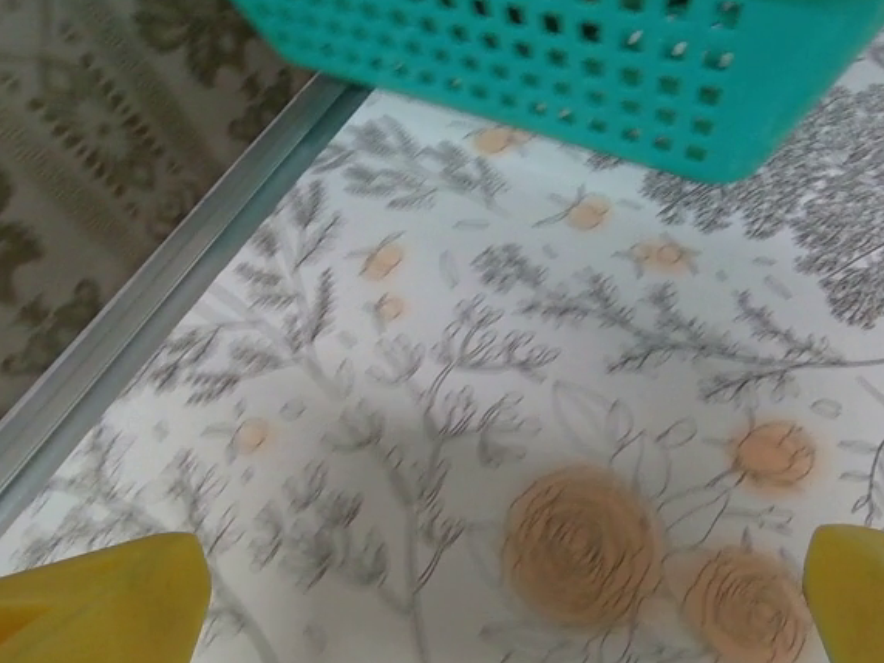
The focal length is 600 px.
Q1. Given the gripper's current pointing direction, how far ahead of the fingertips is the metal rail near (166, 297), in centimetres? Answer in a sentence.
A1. Measured along the approach axis, the fingertips are short of the metal rail near (166, 297) by 12.3 centimetres.

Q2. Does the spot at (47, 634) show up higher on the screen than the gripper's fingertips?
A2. No.

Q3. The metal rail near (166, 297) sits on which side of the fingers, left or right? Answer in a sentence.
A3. Compared with the jaws, the metal rail near (166, 297) is off to the left.

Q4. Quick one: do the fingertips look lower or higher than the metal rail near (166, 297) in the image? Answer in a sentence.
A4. The fingertips are lower in the image.

